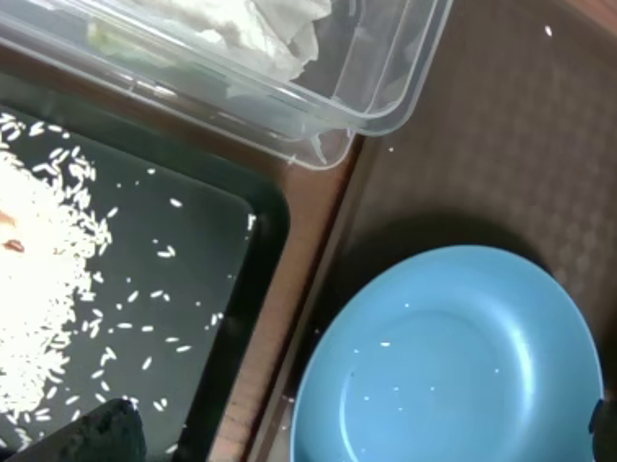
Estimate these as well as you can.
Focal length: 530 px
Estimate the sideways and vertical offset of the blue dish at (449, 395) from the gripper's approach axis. Right by 0.054 meters; down by 0.167 meters.
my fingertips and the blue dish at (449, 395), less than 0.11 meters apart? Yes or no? No.
